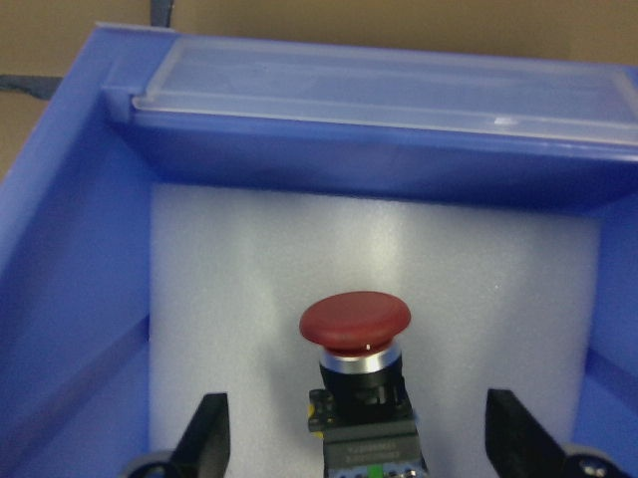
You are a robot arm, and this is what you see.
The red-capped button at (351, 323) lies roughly 0.029 m from the fingertips.
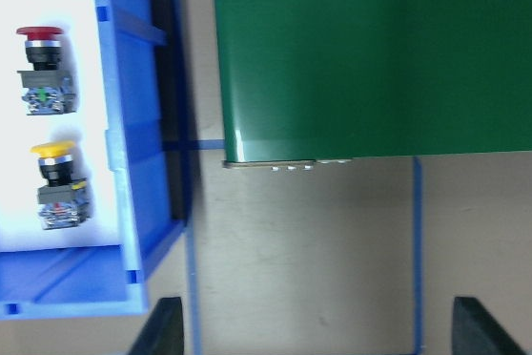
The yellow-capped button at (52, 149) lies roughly 0.335 m from the fingertips.
